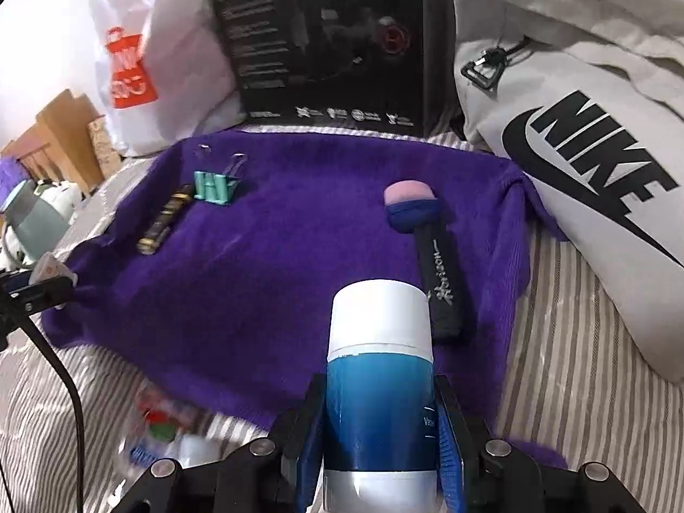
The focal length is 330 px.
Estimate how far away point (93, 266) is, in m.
0.212
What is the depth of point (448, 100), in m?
0.296
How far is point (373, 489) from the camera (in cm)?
7.9
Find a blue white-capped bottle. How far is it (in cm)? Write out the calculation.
Position in the image: (380, 392)
Opposite edges: (325, 398), (434, 399)
Size in the image = sqrt((434 - 325)^2 + (399 - 398)^2) = 109 px
Physical size ≈ 3.3 cm
Distance from the camera = focal length * physical size / size in the image = 330 * 3.3 / 109 = 10.0 cm
